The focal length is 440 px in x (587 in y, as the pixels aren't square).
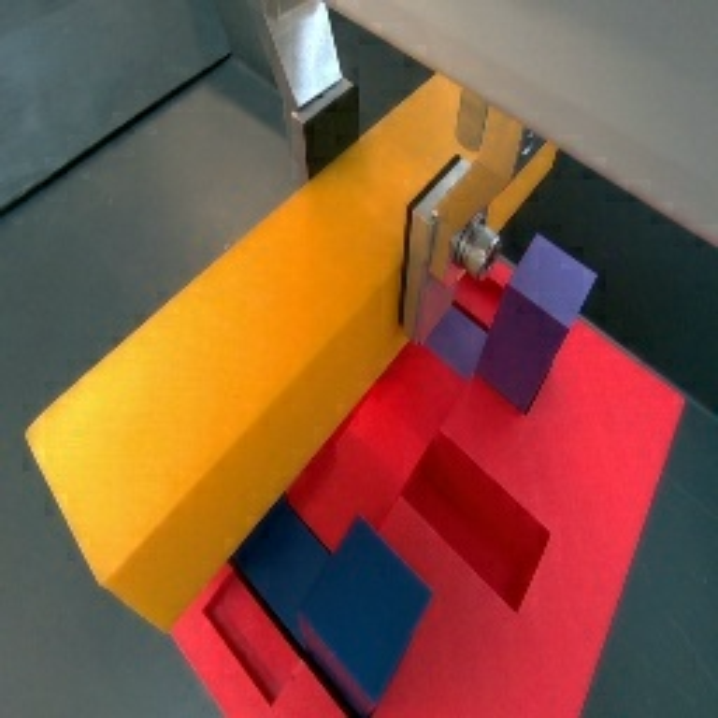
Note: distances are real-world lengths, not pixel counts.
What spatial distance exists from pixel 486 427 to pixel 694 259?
0.527ft

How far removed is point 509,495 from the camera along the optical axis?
0.207 m

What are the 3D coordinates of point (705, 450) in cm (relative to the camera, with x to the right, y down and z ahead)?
(23.0, 4.5, 28.1)

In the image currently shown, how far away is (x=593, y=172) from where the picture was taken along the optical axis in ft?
0.907

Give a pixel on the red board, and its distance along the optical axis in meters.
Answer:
(604, 478), 0.212 meters

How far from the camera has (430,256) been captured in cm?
10.9

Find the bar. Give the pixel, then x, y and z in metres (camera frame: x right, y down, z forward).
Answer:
(253, 394), at (-0.022, 0.006, 0.100)

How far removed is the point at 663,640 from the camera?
0.764 feet

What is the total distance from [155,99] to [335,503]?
1.160 feet

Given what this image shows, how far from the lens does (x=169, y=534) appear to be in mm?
92

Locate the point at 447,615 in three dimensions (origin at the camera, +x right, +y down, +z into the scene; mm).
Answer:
(40, 81, 183)

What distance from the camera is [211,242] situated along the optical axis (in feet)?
1.122

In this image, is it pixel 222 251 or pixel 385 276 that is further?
pixel 222 251

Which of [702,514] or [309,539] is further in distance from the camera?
[702,514]

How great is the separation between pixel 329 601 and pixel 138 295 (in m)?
0.251

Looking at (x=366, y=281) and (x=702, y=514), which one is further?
(x=702, y=514)

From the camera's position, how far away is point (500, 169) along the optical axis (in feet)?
0.326

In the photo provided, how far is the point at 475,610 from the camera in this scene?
18.4 centimetres

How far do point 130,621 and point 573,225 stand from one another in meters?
0.327
